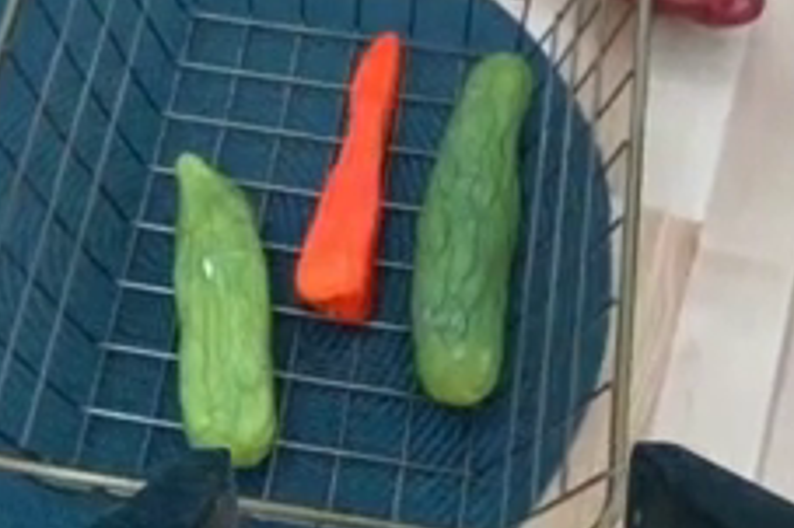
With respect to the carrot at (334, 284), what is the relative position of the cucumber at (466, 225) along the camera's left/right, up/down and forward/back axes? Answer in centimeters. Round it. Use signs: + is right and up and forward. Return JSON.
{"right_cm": 5, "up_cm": 2, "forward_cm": 0}
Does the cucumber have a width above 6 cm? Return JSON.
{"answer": false}
